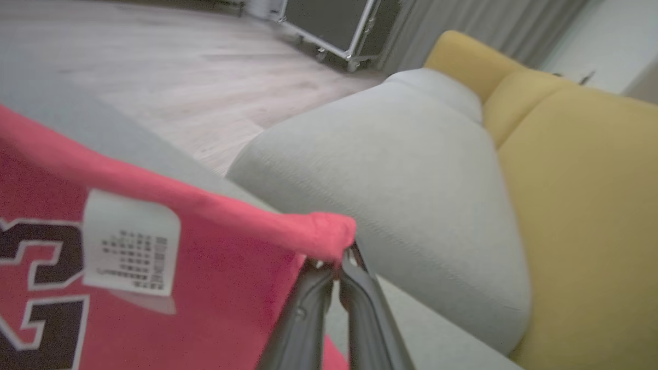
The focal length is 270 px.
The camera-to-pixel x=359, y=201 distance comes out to 1.3 feet.
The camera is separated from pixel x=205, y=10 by 7.7 feet.
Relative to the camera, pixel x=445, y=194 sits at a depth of 1.6 feet.
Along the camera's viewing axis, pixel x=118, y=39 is 4.4 feet out.
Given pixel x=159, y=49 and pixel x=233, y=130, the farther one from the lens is pixel x=159, y=49.
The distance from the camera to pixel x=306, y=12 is 7.5 feet.
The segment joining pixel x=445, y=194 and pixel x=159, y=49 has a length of 5.2 feet.
